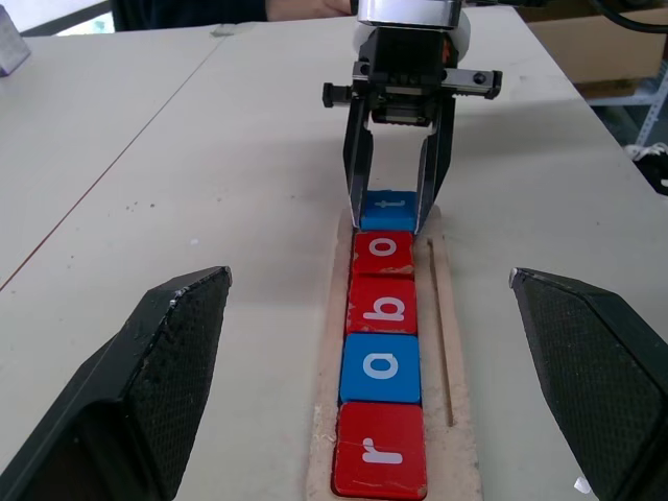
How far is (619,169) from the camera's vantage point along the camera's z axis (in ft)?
0.90

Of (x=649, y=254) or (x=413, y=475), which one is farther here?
(x=649, y=254)

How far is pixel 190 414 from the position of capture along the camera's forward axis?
7.6 cm

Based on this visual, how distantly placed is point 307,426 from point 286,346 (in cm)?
4.1

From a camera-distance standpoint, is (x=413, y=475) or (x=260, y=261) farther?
(x=260, y=261)

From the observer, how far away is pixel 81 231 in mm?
267

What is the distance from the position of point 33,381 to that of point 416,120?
237mm

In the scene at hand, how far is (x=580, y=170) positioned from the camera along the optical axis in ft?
0.90

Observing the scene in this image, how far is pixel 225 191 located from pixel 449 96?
0.521ft

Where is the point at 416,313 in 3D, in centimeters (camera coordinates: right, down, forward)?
(3.8, 2.8, 19.1)

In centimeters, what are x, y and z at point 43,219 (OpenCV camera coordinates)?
(-20.0, -2.3, 27.8)

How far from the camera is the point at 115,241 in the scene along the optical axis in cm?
25.8

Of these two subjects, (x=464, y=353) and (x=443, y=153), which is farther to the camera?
(x=443, y=153)

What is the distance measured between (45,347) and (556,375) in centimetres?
22.5

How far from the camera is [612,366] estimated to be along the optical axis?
0.07m

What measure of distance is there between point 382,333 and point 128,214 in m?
0.20

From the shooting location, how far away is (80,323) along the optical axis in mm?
211

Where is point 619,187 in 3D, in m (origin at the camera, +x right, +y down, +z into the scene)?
(0.183, -0.043, 0.259)

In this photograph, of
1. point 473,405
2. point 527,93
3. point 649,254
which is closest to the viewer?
point 473,405

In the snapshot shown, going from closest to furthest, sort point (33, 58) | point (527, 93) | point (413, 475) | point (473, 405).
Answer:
1. point (413, 475)
2. point (473, 405)
3. point (527, 93)
4. point (33, 58)

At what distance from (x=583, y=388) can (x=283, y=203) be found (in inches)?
8.76

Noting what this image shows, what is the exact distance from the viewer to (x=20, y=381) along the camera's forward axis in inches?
7.37

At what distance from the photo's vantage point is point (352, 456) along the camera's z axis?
0.477ft
